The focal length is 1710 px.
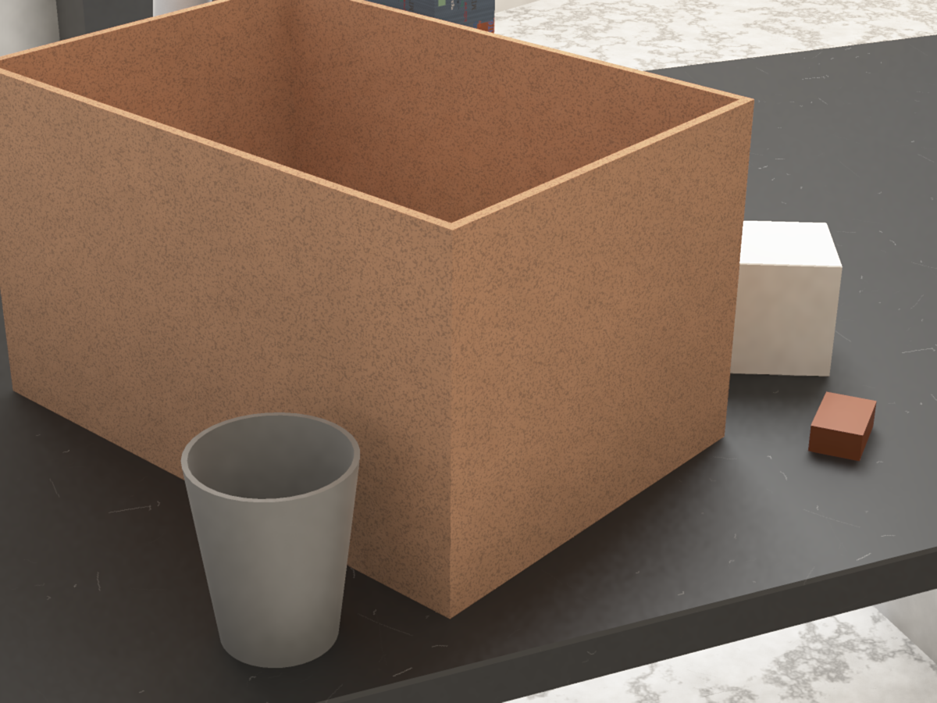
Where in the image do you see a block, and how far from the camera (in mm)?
(842, 426), 1050 mm

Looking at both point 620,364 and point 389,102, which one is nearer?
point 620,364

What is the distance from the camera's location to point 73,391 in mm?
1070

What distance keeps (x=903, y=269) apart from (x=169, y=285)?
608mm

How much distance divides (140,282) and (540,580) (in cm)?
28.5

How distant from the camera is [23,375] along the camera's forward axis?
43.44 inches

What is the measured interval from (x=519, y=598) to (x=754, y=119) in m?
0.819

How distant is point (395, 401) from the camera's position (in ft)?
2.846

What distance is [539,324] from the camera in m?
0.878

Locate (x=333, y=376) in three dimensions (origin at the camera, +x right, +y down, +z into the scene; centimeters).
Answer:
(-7.1, 1.3, 89.4)

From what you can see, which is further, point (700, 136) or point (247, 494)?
point (700, 136)

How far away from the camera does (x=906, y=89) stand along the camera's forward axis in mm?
1702

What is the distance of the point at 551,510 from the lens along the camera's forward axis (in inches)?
37.11

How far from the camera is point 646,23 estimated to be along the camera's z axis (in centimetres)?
461.4

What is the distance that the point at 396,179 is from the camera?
118.3cm

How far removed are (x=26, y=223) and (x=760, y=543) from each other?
1.563 ft

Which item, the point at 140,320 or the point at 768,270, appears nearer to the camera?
the point at 140,320

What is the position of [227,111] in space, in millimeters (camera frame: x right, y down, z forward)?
(-166, -165, 1180)
